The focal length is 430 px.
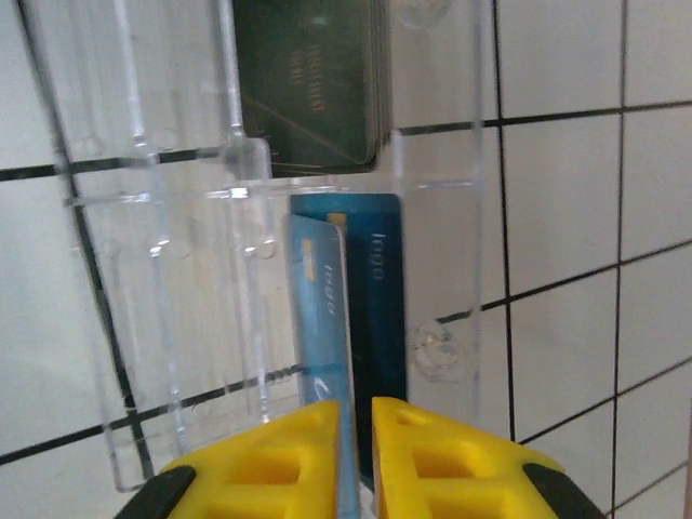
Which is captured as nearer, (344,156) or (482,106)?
(344,156)

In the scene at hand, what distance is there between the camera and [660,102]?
0.276 m

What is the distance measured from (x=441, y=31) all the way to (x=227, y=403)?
0.198 meters

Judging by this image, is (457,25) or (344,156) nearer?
(344,156)

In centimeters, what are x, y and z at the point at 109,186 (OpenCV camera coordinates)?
(-8.6, -2.8, 15.5)

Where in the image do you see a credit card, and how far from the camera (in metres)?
[325, 315], 0.104 metres

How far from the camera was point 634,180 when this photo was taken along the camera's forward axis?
0.277 metres

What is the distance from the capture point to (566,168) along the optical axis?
25.0 centimetres

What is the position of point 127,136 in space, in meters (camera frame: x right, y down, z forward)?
(-0.080, -0.046, 0.154)

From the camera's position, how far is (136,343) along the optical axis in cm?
16.7

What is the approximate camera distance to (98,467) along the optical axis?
0.169 meters

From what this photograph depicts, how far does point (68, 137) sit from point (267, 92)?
0.281 feet

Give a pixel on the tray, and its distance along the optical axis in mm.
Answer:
[184,325], 174 mm

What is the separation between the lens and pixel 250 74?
11.1 cm

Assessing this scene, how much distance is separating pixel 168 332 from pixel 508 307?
18.3cm

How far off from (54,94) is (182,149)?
4.3 cm

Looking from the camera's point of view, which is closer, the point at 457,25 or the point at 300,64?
the point at 300,64

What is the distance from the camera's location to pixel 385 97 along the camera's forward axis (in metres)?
0.092

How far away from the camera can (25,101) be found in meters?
0.141
